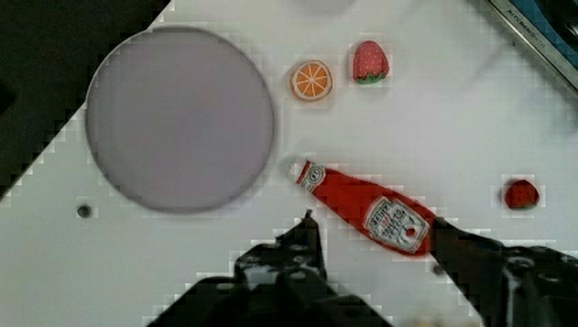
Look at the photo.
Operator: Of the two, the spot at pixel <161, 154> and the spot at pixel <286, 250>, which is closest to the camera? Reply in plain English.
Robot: Comparing how far the spot at pixel <161, 154> and the spot at pixel <286, 250> are from the camera, the nearer is the spot at pixel <286, 250>.
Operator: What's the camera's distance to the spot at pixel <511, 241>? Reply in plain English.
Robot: The picture puts the spot at pixel <511, 241> at a depth of 54.4 centimeters.
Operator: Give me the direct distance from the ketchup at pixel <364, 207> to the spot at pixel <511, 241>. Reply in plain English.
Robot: Taking depth into account, the ketchup at pixel <364, 207> and the spot at pixel <511, 241> are 19.9 centimeters apart.
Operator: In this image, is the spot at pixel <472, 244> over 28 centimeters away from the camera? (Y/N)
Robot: N
